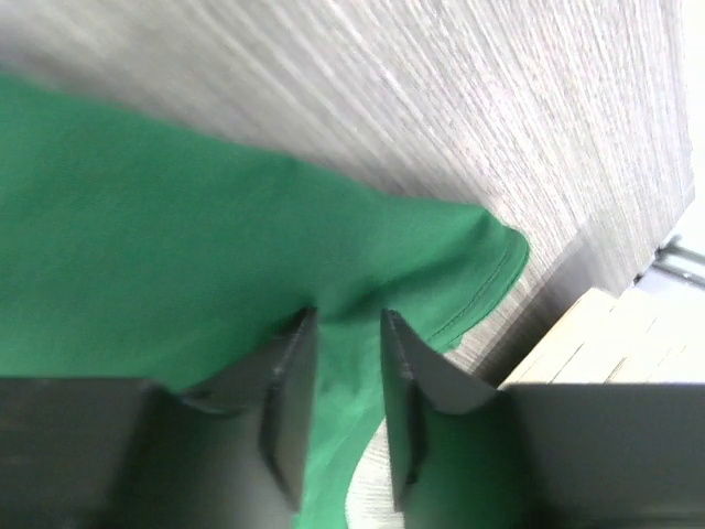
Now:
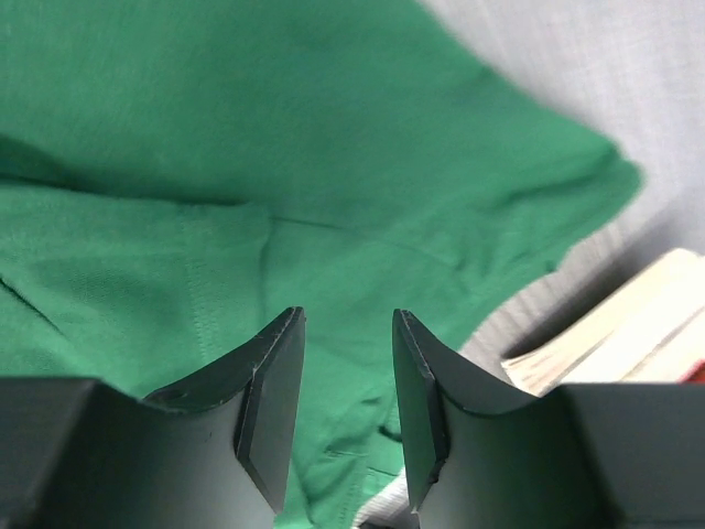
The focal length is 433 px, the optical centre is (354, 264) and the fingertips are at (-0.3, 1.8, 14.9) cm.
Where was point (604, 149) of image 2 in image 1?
[475, 219]
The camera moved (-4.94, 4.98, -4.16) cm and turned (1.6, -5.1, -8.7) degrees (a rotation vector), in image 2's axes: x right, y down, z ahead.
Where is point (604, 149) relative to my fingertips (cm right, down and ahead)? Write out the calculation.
In image 1: (475, 219)
Lens distortion: small
With the camera's turn undone = (475, 219) rotated by (-1.6, 5.1, 8.7) degrees = (522, 252)
Disparity in y = 252 − 149 = 103 px
Pixels from centre = 252 − 264 = -12 px
Depth = (focal length × move down − pixels from centre × move ahead) / disparity = (433 × 4.98 − (-12) × (-4.16)) / 103 = (2156.34 − 49.92) / 103 = 2106.42 / 103 = 20.5 cm
Right of the camera ≈ 12.0 cm
Down from the camera ≈ -5.5 cm
Offset = (right, down, depth) − fingertips = (12.0, -5.5, 20.5) − (-0.3, 1.8, 14.9) = (12.3, -7.3, 5.6) cm
Between the fingers? no
